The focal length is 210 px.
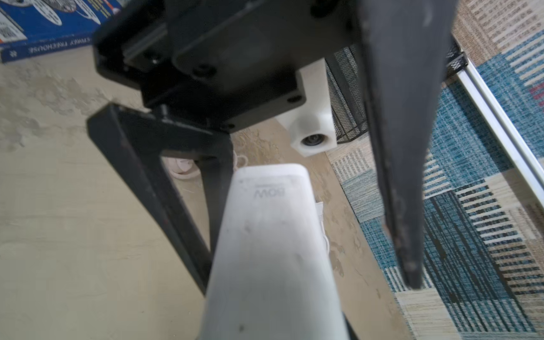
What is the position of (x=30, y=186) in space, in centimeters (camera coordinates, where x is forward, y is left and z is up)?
(23.3, 25.6, -1.6)

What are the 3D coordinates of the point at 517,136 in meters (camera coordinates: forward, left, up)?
(0.415, -0.486, 0.062)

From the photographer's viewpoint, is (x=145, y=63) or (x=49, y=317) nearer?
(x=145, y=63)

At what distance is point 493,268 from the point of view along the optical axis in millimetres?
482

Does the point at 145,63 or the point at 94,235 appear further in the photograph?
the point at 94,235

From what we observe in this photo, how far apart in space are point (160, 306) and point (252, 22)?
303 mm

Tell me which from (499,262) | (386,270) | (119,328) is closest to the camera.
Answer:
(119,328)

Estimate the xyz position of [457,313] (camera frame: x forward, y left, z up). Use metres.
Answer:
(0.534, -0.477, -0.345)

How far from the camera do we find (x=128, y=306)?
9.46 inches

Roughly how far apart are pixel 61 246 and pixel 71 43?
0.877 ft

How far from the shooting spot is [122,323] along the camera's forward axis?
0.759 ft

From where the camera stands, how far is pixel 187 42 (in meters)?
0.067

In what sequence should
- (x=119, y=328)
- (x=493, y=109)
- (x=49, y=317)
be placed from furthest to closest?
(x=493, y=109)
(x=119, y=328)
(x=49, y=317)

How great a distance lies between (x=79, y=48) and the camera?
1.081 feet

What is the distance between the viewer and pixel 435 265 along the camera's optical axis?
1.824 ft

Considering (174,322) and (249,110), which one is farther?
(174,322)

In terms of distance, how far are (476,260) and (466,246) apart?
0.109ft

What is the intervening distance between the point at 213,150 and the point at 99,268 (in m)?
0.232

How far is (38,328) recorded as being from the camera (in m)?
0.196

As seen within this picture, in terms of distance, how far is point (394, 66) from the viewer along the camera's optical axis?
50mm

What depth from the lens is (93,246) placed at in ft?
0.799

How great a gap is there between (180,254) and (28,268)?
0.783 feet
